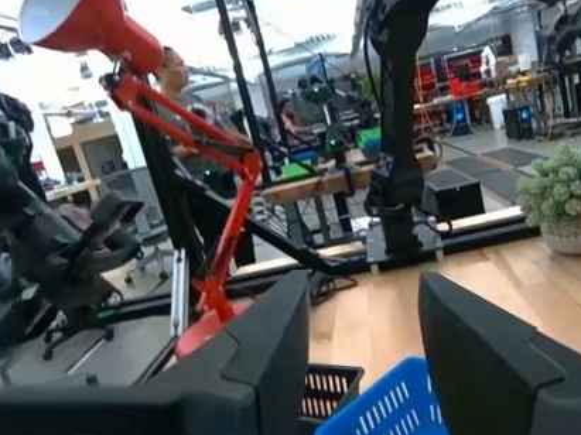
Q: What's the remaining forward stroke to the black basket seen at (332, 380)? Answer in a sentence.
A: Only counting the approach direction, the black basket seen at (332, 380) is forward of the fingertip plane by 23.9 cm.
